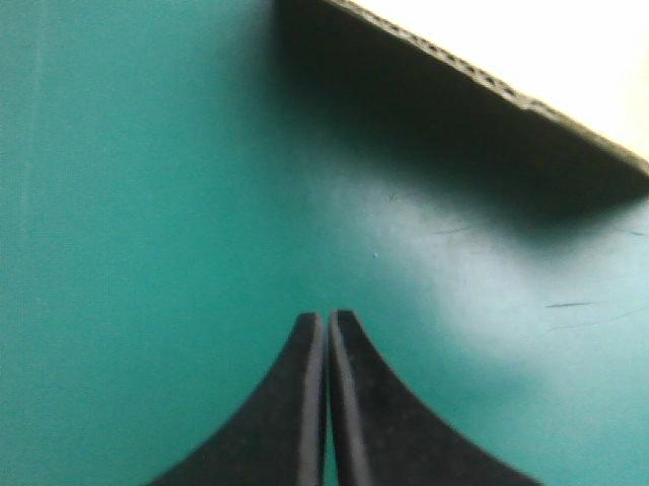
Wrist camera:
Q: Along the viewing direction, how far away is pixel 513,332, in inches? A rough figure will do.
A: Its depth is about 7 in.
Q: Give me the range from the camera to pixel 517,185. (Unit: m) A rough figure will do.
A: Depth: 0.17 m.
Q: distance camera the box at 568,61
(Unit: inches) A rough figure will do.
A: The depth is 7 in.
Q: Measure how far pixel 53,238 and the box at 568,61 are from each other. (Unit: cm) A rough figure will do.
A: It comes to 21 cm.
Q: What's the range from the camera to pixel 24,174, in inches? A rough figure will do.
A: Close to 8 in.
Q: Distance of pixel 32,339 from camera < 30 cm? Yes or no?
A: Yes.
